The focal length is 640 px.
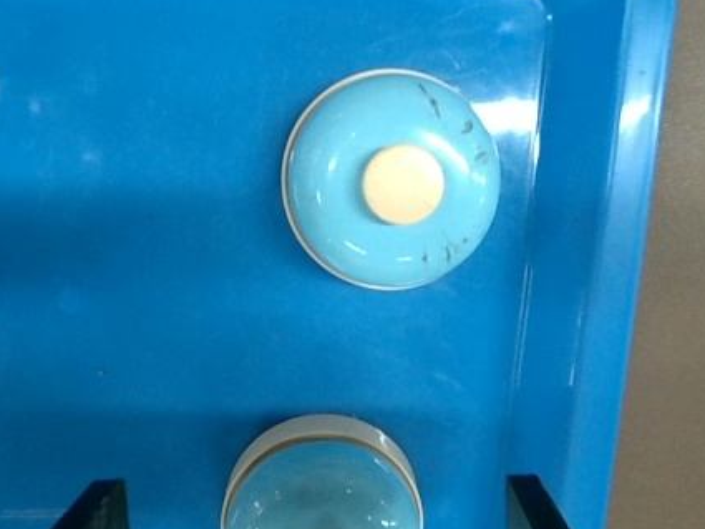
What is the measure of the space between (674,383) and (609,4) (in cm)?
12.6

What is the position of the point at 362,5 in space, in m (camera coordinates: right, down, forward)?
(0.003, -0.078, 0.192)

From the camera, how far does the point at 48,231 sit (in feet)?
0.652

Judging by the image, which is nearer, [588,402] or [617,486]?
[588,402]

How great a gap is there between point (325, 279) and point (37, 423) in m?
0.105

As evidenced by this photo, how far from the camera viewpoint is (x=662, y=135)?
0.204 meters

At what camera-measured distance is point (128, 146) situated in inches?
7.70

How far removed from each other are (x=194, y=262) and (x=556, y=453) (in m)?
0.124

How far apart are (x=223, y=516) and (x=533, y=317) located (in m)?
0.115

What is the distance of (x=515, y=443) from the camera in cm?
20.7

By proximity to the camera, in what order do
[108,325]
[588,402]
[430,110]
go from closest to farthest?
[430,110], [588,402], [108,325]

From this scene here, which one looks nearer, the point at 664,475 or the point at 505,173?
the point at 505,173

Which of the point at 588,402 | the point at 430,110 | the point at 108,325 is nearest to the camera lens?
the point at 430,110

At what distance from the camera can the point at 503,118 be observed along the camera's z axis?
19.8 cm

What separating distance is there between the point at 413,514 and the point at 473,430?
0.118ft

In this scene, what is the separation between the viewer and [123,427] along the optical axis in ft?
0.686

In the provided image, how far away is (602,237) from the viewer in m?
0.176

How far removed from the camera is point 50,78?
192 mm

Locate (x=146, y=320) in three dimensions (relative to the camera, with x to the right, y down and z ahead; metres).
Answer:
(-0.065, 0.018, 0.204)

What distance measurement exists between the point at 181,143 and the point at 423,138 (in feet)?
0.258

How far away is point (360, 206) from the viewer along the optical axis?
0.161 metres

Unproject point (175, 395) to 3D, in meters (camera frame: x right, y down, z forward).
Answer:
(-0.057, 0.042, 0.208)
